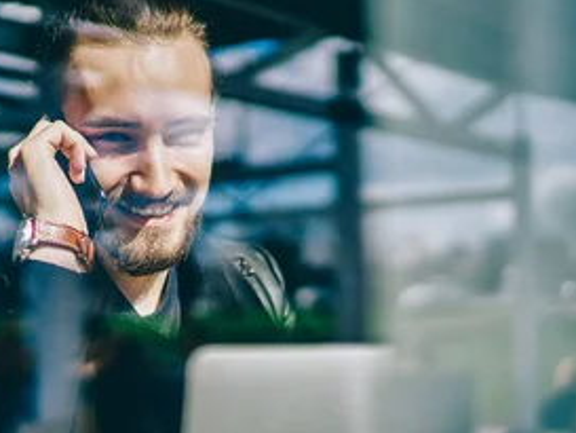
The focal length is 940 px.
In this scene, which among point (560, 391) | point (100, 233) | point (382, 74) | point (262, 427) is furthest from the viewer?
point (100, 233)

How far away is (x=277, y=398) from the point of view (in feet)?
4.62

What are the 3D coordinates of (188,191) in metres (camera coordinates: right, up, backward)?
(-0.24, 0.06, -2.24)

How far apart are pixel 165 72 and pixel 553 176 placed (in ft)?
5.28

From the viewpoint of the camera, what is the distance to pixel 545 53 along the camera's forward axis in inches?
31.5

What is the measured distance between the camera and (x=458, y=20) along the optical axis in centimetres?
85

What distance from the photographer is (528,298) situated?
78 cm

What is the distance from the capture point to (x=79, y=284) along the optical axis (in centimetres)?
220

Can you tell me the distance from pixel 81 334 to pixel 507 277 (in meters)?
1.61

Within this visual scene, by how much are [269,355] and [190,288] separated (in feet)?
2.59

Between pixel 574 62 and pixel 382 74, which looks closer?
pixel 574 62

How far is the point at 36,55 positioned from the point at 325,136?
3.28ft

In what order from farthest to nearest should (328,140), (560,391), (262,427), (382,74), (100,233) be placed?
(100,233)
(328,140)
(262,427)
(382,74)
(560,391)

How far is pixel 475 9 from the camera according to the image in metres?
0.84

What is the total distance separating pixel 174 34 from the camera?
90.1 inches

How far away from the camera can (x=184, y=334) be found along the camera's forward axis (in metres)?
2.19

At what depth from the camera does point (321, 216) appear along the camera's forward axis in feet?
5.43

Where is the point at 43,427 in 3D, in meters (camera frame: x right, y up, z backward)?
(-0.61, -0.52, -2.26)

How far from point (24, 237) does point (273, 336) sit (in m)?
0.70

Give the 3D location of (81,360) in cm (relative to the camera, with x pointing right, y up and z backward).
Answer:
(-50, -35, -225)

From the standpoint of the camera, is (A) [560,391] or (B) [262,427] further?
(B) [262,427]

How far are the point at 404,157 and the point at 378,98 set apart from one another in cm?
20

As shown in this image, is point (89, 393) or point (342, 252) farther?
point (89, 393)
